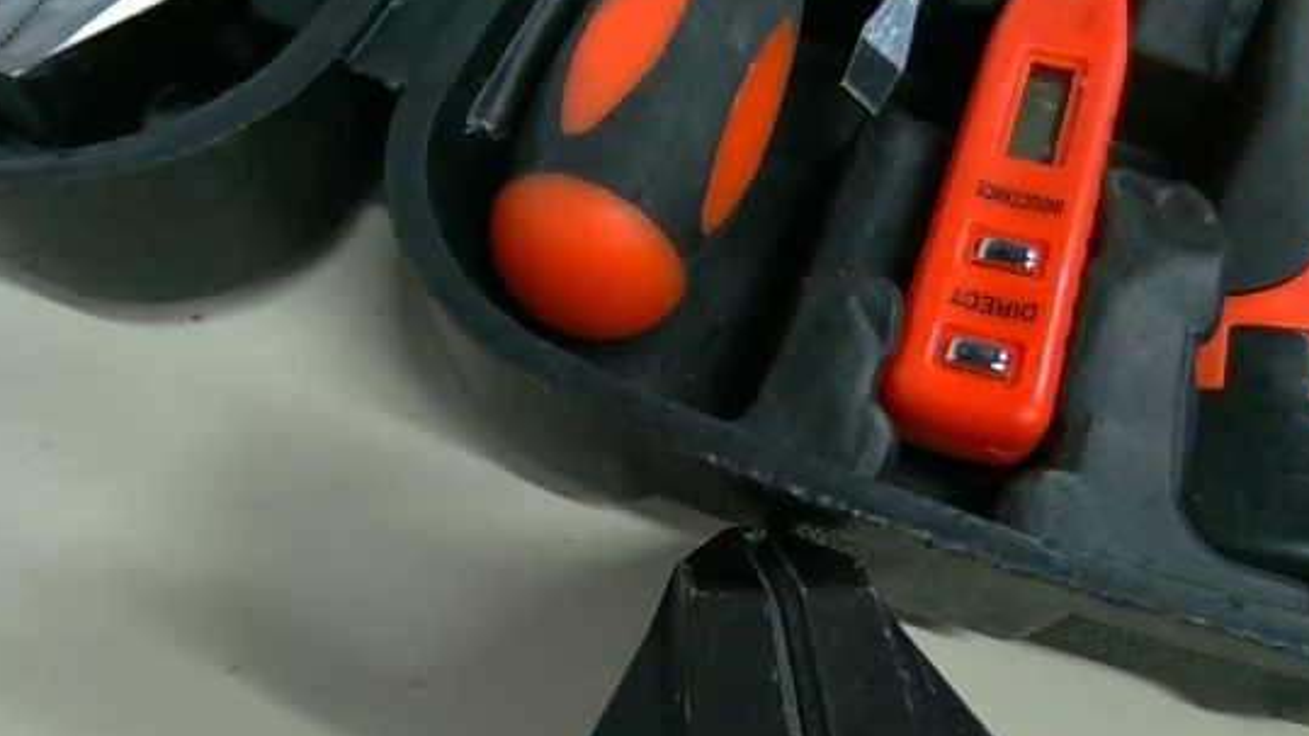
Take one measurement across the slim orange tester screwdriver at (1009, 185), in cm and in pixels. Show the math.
Physical size ~ 1.6 cm
Endpoints: (951, 172), (1096, 205)
Size in the image = sqrt((1096 - 951)**2 + (205 - 172)**2) = 149 px
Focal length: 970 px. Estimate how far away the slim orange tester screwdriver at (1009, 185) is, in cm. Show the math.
Depth = focal length * physical size / size in the image = 970 * 1.6 / 149 = 10.4 cm
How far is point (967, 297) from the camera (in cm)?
9.9
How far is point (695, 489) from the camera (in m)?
0.095
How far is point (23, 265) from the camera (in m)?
0.105
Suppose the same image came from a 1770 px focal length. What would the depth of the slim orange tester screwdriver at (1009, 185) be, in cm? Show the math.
Depth = focal length * physical size / size in the image = 1770 * 1.6 / 149 = 19.0 cm
